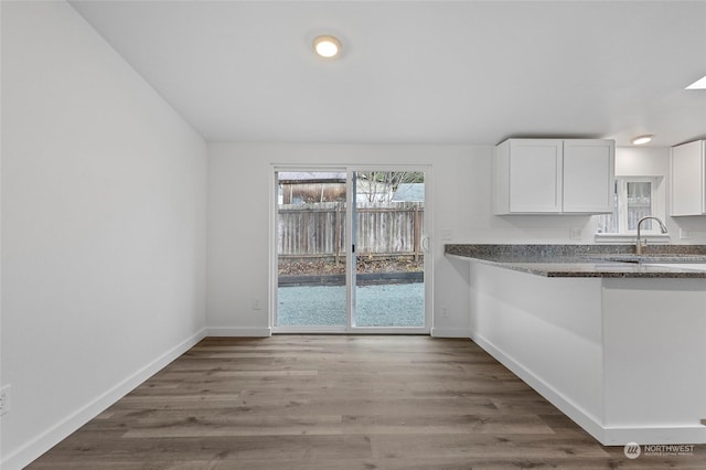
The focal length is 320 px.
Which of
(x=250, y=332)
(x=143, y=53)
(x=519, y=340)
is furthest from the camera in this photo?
(x=250, y=332)

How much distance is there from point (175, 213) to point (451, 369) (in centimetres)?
266

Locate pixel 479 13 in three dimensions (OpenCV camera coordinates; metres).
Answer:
(0.67, -1.18, 1.69)

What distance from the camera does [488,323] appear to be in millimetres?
3008

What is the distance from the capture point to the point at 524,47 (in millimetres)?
1922

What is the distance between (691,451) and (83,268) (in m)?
3.27

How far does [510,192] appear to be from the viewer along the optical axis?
10.2 ft

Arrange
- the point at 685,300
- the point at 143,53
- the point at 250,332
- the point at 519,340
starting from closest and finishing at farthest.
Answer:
1. the point at 685,300
2. the point at 143,53
3. the point at 519,340
4. the point at 250,332

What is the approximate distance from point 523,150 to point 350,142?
1736mm

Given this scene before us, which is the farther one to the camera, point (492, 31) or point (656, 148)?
point (656, 148)

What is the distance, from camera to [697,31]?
178cm

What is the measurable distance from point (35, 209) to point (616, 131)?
4.47 metres

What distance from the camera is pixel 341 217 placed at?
3.58 meters

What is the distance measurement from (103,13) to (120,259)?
139 cm

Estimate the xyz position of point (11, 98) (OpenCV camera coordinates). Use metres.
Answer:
(-1.45, -0.58, 1.35)

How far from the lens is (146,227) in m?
2.32

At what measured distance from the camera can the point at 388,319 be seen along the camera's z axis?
356 centimetres

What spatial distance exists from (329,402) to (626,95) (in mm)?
3123

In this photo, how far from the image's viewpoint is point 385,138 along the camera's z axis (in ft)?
10.8

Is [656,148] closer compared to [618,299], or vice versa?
[618,299]

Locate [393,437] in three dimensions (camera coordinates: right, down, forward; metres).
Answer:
(0.21, 1.07, 1.67)

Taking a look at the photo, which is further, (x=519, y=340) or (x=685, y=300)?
(x=519, y=340)

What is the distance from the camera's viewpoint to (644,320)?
1615 millimetres
